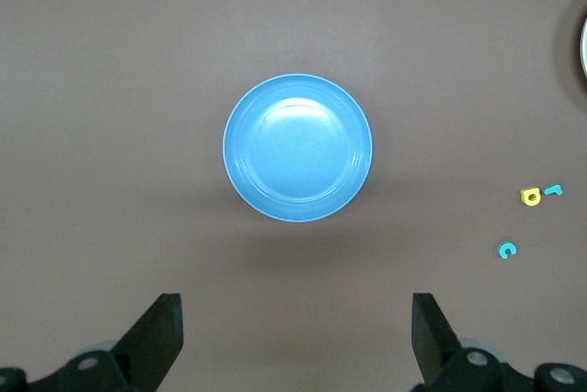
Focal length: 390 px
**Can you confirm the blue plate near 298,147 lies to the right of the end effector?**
Nope.

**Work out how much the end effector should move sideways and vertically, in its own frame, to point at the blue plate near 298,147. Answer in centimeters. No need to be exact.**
Left: 2 centimeters, then up: 4 centimeters.

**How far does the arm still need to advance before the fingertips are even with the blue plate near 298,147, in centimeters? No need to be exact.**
Roughly 38 centimeters.

